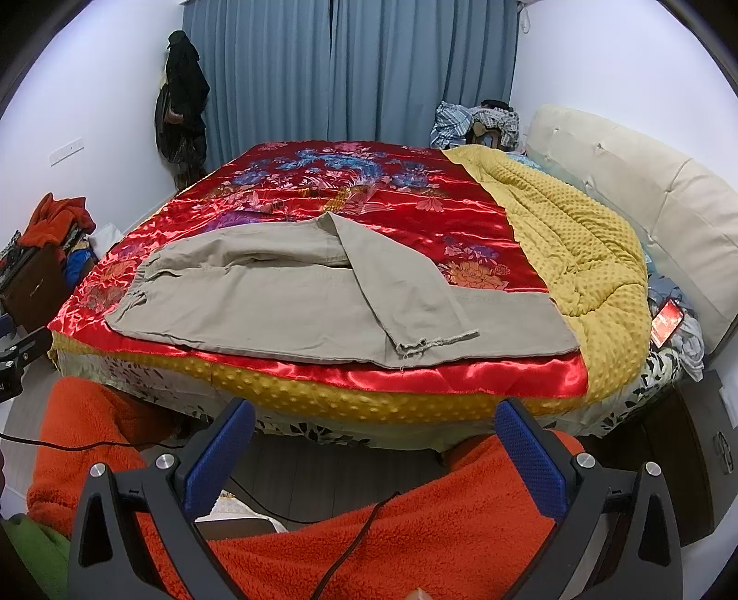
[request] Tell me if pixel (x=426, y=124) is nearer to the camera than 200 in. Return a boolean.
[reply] true
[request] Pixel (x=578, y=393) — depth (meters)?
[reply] 0.355 m
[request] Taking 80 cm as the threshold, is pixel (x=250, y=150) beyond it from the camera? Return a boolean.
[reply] true
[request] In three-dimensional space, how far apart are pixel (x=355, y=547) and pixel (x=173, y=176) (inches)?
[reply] 126.3 in
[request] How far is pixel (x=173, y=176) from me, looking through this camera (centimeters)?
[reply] 206.5 cm
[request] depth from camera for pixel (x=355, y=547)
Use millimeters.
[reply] 169 mm
